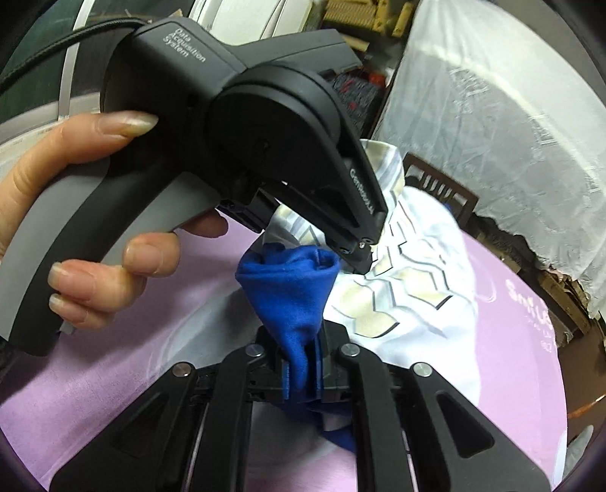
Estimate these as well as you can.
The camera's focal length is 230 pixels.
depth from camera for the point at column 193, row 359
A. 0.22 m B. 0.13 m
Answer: B
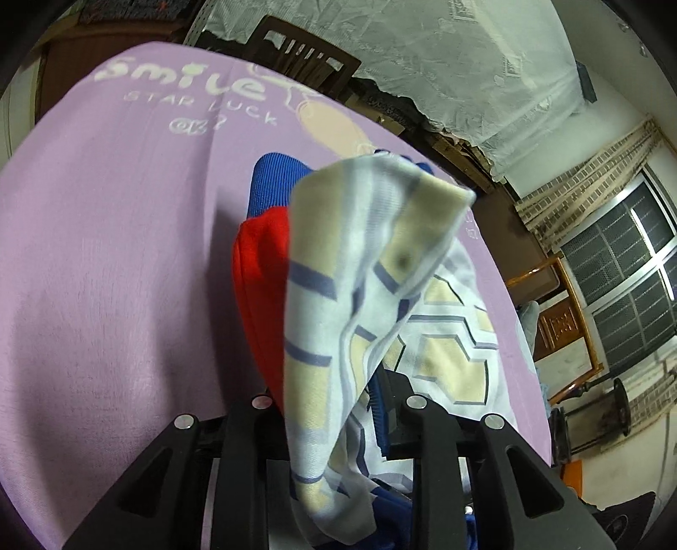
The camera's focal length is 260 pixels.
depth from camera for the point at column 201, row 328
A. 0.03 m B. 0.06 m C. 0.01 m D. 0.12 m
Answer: D
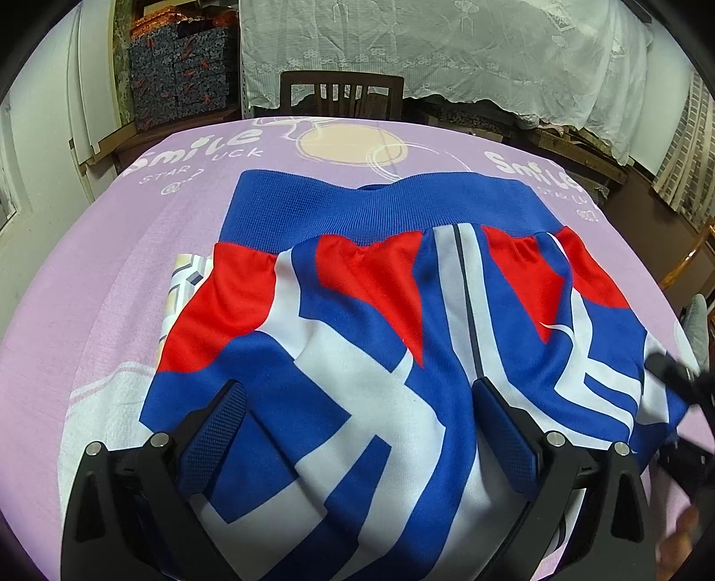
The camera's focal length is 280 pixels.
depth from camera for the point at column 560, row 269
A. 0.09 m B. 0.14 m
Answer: B
